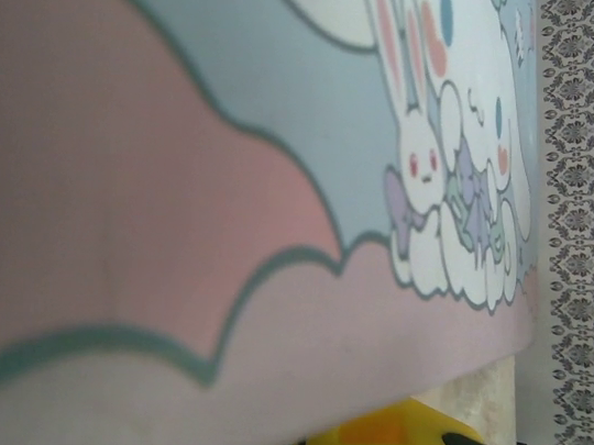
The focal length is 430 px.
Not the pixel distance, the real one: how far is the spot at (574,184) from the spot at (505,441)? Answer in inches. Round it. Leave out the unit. 14
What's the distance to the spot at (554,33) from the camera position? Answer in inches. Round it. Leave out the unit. 24
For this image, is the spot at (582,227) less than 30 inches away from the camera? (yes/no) yes
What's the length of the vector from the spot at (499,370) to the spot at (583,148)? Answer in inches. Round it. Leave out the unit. 13
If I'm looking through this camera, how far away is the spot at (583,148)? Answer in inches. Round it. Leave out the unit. 23
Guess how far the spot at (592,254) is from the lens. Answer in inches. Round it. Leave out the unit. 23
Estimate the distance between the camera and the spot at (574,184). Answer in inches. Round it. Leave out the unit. 23
